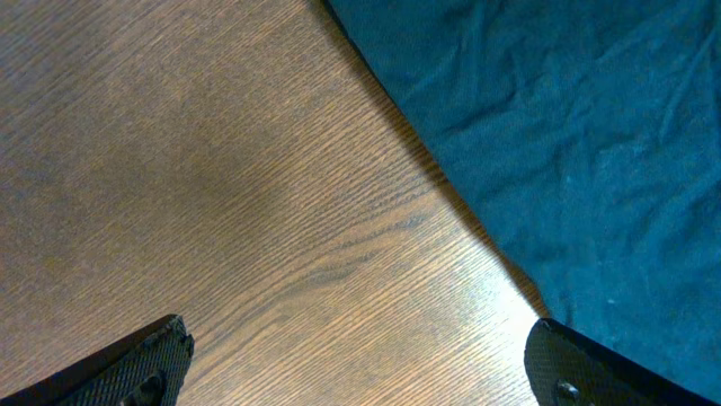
For the gripper to line up with the navy garment at (554, 94), what vertical move in the gripper's own frame is needed in inches? Count down as positive. -1.7
Tell me the sideways offset of the navy garment at (554, 94) relative to the end effector. (Unit: inches) Use signs: + is right. 3.9
What advance is still needed to bring the fingertips level with the navy garment at (554, 94) in inches? 4.7
